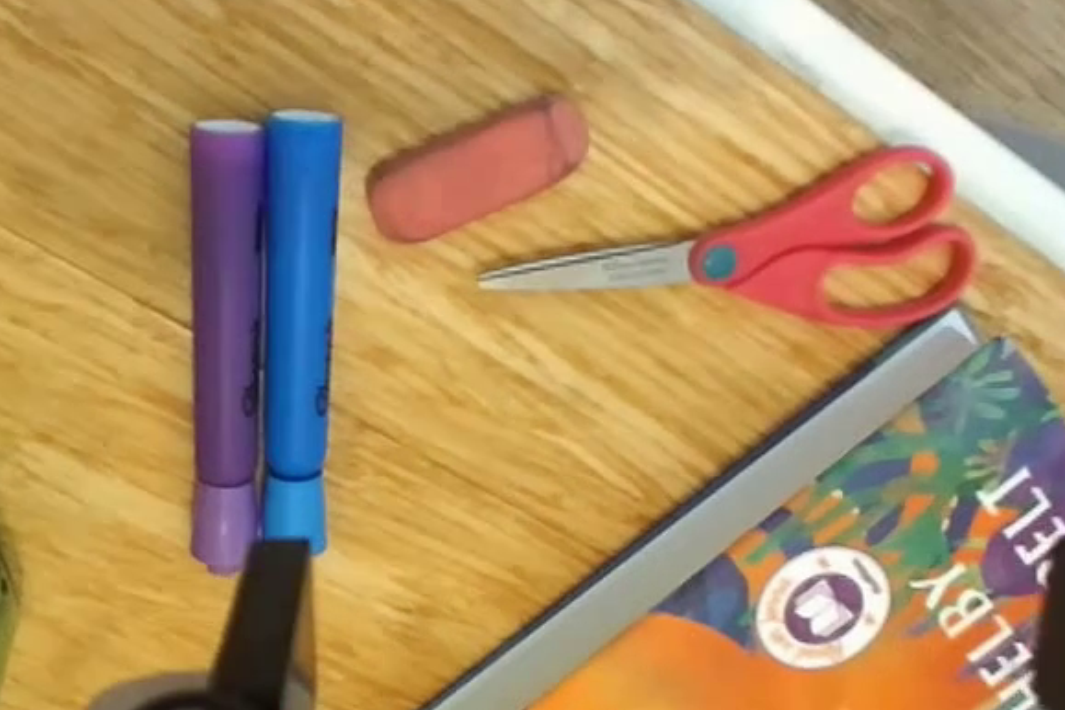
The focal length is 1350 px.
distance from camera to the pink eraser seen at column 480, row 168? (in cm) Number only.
33.2
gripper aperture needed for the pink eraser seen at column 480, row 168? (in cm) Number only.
2.2
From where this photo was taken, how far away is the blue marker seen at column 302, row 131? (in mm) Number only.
316
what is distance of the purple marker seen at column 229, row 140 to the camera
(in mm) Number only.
317
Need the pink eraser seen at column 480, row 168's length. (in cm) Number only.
5.8
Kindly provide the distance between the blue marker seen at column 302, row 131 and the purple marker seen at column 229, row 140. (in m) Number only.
0.018
